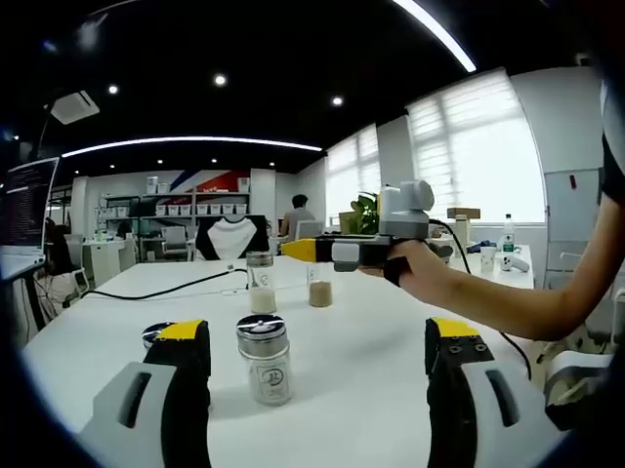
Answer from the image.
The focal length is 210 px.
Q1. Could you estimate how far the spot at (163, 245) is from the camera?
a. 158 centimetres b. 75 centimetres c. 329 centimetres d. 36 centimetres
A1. c

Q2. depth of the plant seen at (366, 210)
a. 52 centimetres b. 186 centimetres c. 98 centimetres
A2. c

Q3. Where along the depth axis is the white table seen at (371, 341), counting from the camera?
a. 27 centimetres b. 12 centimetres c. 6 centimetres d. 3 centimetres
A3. a

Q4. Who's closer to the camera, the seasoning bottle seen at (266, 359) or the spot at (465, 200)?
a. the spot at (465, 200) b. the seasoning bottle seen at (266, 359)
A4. b

